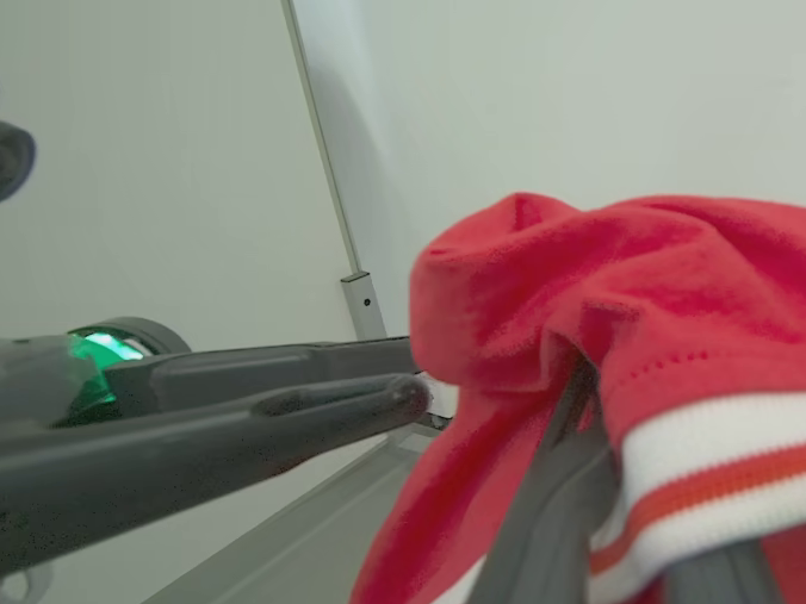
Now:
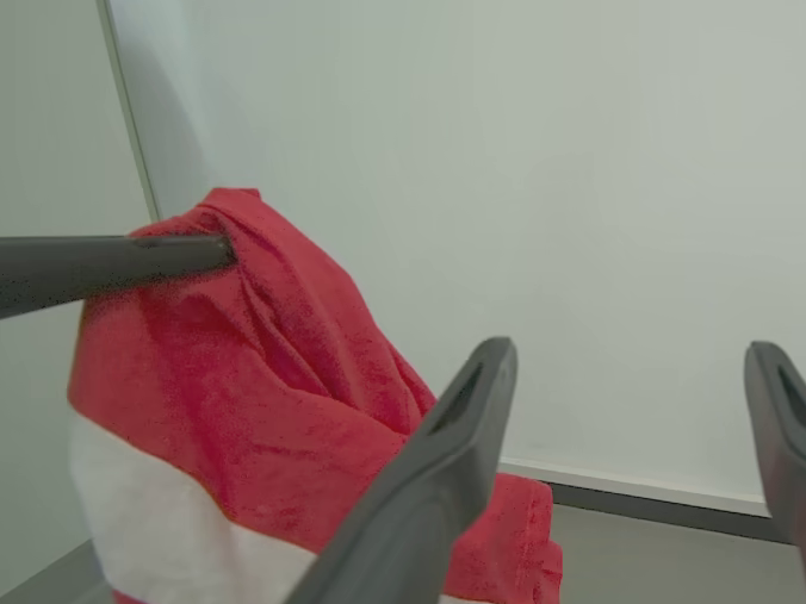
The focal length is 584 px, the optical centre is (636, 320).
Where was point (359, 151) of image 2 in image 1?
[514, 157]
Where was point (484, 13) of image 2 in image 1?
[631, 13]
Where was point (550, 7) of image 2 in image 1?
[698, 0]
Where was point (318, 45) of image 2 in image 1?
[477, 57]
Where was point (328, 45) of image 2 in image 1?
[485, 57]
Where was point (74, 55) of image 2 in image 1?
[272, 84]
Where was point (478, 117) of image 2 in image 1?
[625, 119]
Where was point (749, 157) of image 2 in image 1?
out of view
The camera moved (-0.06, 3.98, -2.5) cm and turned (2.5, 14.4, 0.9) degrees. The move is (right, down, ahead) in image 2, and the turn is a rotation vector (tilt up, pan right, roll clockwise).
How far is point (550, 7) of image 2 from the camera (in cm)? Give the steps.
In image 1: (698, 0)
Lens distortion: small
With the camera's turn undone = (698, 0) rotated by (-2.5, -14.4, -0.9) degrees = (546, 31)
Shift in y = 31 - 7 = 24 px
Pixels from centre = 31 - 320 = -289 px
Depth = (focal length * move down - pixels from centre * move ahead) / shift = (584 * 3.98 - (-289) * (-2.5)) / 24 = (2324.32 - 722.5) / 24 = 1601.82 / 24 = 66.7 cm
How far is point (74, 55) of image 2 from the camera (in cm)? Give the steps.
In image 1: (272, 84)
Lens distortion: too large to triangulate
Depth by eye ~ 63.7 cm
